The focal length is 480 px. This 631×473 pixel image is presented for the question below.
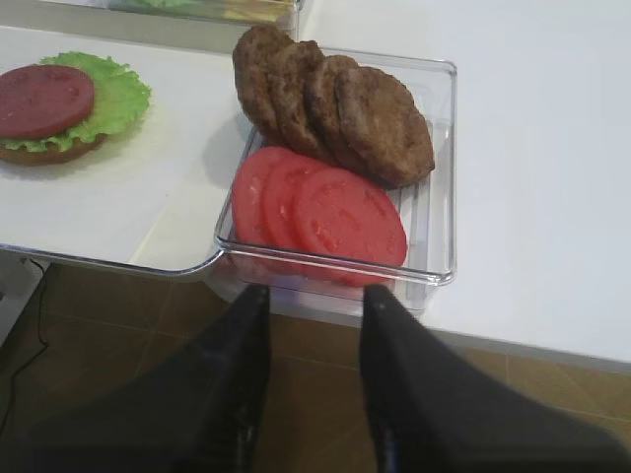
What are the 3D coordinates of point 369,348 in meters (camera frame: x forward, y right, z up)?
(0.106, 0.011, -0.028)

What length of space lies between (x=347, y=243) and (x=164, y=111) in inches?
8.20

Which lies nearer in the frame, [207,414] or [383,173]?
[207,414]

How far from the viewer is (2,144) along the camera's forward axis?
0.332 m

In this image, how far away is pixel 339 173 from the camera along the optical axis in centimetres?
31.0

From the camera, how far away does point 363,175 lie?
0.325 m

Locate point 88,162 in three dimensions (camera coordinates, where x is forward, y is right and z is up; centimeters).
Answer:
(35.6, -16.9, 4.4)

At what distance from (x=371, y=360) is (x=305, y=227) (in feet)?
0.558

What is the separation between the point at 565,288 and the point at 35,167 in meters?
0.373

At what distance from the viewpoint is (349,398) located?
1.014 meters

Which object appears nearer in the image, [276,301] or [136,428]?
[136,428]

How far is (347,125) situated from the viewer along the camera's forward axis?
30.6 cm

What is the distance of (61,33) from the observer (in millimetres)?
451

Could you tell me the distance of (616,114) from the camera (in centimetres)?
40.9

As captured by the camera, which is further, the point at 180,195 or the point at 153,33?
the point at 153,33

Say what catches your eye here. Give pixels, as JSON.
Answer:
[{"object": "clear plastic bin", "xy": [441, 168]}]

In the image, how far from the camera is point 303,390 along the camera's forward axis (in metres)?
1.022

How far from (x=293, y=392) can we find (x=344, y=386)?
0.359 ft
